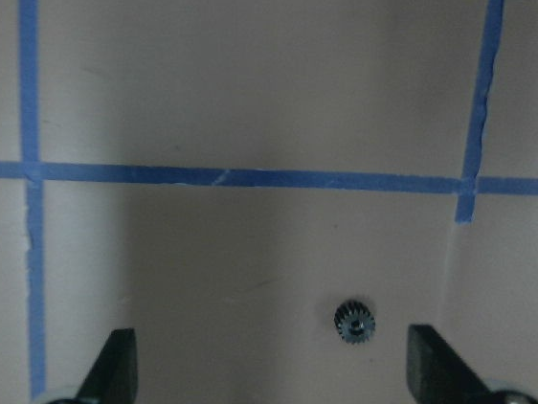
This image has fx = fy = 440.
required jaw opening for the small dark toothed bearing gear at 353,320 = 0.022 m
